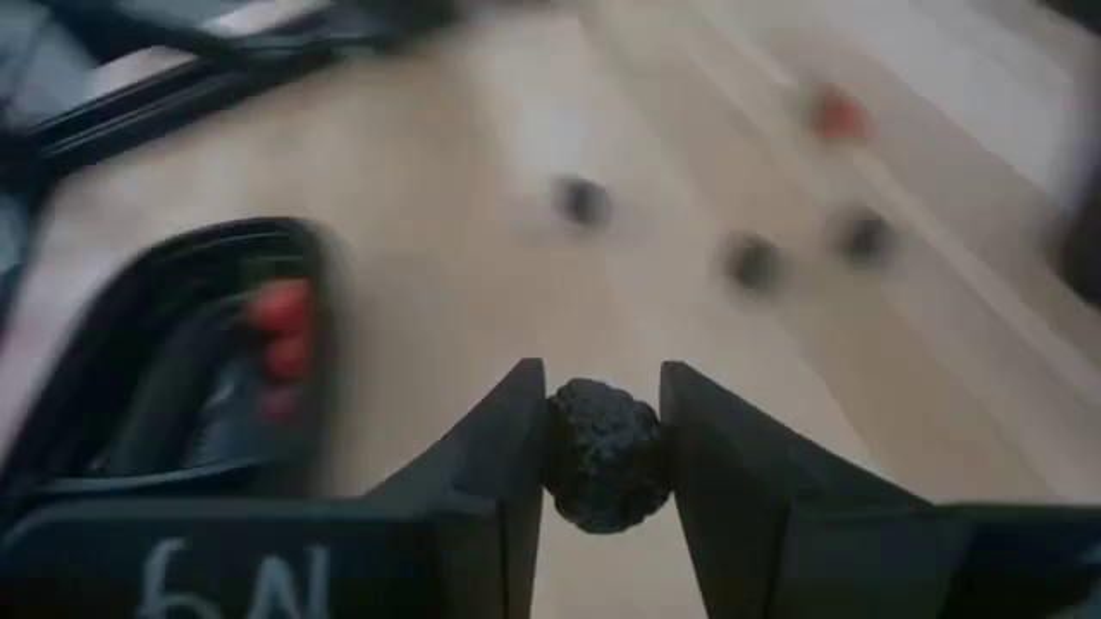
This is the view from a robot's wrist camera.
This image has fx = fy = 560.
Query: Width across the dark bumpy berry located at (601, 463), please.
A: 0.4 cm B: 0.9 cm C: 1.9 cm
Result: C
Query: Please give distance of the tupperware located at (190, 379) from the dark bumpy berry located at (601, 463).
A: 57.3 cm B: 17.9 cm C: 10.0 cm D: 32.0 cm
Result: D
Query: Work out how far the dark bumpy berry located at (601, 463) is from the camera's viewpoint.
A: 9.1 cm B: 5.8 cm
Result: A
